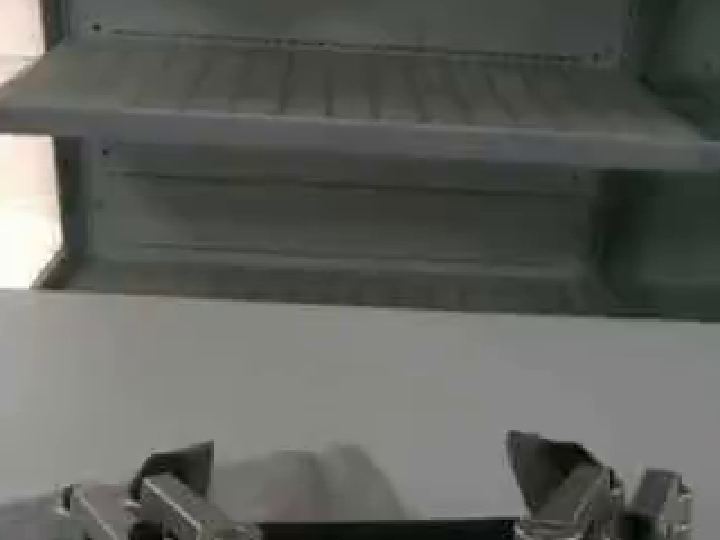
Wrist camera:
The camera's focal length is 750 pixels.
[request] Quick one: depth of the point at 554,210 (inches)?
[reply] The depth is 50.7 inches.
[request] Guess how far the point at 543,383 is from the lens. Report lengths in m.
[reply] About 0.320 metres.
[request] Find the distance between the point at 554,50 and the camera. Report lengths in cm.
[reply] Its depth is about 120.6 centimetres.
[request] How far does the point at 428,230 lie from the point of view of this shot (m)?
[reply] 1.305 metres or so.
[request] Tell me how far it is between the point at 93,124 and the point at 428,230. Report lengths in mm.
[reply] Straight line: 626 millimetres.
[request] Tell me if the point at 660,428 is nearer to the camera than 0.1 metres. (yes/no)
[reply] no
